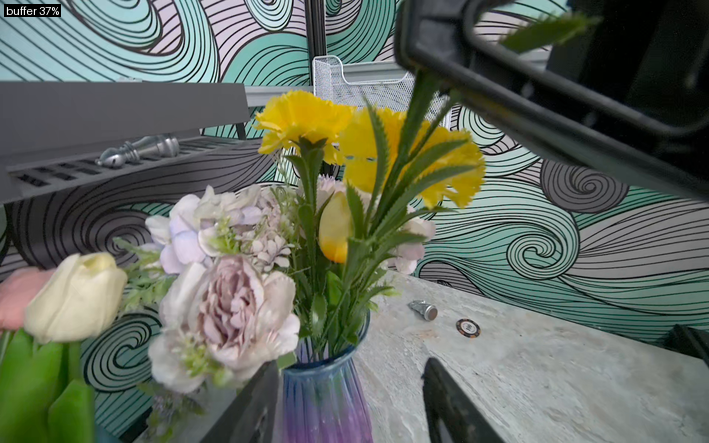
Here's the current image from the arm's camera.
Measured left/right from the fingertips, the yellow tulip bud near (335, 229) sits 0.4 in to the left.
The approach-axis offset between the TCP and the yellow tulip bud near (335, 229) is 3.2 in.
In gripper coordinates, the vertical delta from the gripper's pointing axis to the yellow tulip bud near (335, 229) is 0.5 in up.
